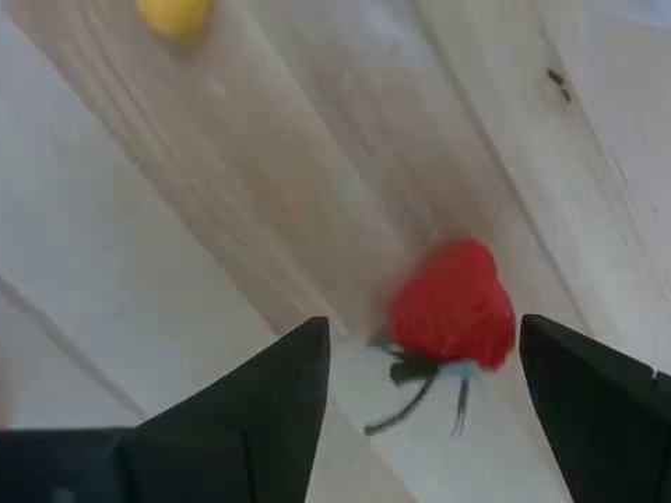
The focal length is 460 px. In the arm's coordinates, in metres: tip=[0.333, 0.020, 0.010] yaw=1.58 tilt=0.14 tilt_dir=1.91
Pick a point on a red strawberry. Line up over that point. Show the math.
Red strawberry: at (455, 308)
Going straight down, the gripper lands at: (412, 301)
Gap right in the image: about 0.011 m
Gap up in the image: about 0.000 m
Image right, in the arm's axes = (cos(yaw), sin(yaw)) = (cos(1.58), sin(1.58)) = (-0.009, 1.000)
Image up, in the arm's axes = (-sin(yaw), cos(yaw)) = (-1.000, -0.009)
Move = gap right * image right + gap up * image up = 0.011 * (-0.009, 1.000) + 0.000 * (-1.000, -0.009) = (0.000, 0.011) m
Target = tip + move = (0.333, 0.020) + (0.000, 0.011) = (0.333, 0.031) m
Distance to move = sqrt(0.000^2 + 0.011^2) = 0.011 m
Lined up before the move (within 0.02 m)? 0.011 < 0.02, so yes
